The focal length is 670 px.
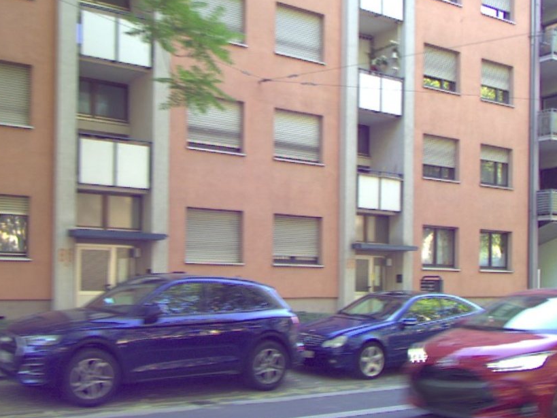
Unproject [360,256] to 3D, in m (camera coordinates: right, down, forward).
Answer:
(2.49, 1.47, 21.36)

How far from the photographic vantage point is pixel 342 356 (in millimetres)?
11098

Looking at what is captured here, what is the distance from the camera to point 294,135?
1984 centimetres

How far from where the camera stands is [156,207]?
16.5 m

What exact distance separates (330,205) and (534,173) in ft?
40.9

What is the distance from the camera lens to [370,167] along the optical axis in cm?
2291

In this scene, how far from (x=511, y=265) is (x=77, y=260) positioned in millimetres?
16475

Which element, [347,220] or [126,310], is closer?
[126,310]

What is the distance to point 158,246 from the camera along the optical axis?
16506mm

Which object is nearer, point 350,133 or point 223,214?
point 223,214

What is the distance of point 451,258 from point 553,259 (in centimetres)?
636

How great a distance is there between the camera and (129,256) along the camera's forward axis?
16585 mm

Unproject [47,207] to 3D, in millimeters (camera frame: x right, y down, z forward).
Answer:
(-5329, -46, 15041)

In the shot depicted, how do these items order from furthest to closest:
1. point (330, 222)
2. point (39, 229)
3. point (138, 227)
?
point (330, 222)
point (138, 227)
point (39, 229)

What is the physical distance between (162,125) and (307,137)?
16.6ft

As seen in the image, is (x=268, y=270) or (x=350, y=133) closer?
(x=268, y=270)

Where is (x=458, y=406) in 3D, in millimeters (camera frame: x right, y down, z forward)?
(2091, 2233, 8028)

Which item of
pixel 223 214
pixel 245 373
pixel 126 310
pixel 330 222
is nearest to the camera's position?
pixel 126 310

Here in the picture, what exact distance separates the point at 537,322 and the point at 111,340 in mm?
5603

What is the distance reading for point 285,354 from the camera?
10336 mm

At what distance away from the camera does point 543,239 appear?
1112 inches

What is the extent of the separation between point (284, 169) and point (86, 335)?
38.7 feet

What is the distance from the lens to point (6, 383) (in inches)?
349
